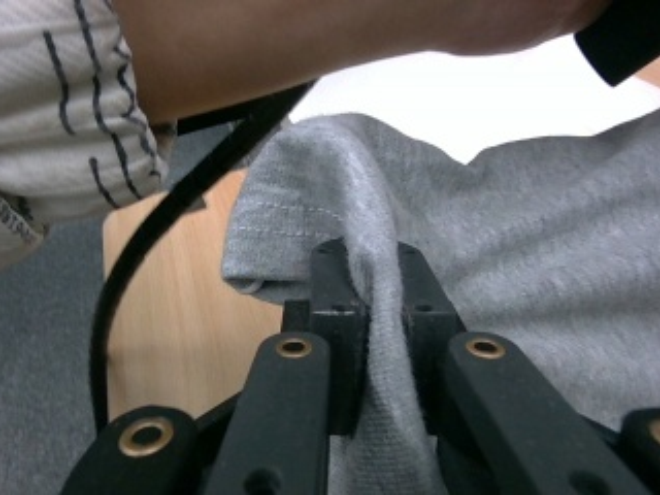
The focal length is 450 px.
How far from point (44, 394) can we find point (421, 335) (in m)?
1.095

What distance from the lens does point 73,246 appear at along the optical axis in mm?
1243

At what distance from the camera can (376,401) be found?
0.079 meters

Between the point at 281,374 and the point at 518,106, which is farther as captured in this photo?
the point at 518,106

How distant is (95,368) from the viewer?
0.848 ft

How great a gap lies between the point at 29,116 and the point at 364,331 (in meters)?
0.105

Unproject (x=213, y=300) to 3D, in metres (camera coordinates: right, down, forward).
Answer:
(-0.078, 0.035, 0.298)

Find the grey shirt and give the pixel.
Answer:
[588, 207]

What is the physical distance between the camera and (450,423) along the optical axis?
73 millimetres

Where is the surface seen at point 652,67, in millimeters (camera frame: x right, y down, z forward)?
(332, -186, 462)

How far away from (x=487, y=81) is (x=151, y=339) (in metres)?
0.412

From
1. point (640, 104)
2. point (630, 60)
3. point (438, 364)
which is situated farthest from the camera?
point (640, 104)

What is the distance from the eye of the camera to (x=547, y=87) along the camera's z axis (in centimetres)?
45.3

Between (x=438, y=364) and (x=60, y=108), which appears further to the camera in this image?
(x=60, y=108)

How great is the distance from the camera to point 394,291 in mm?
86

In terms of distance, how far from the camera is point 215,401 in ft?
0.810

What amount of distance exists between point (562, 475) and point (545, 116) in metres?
0.432

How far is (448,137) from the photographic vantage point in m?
0.407
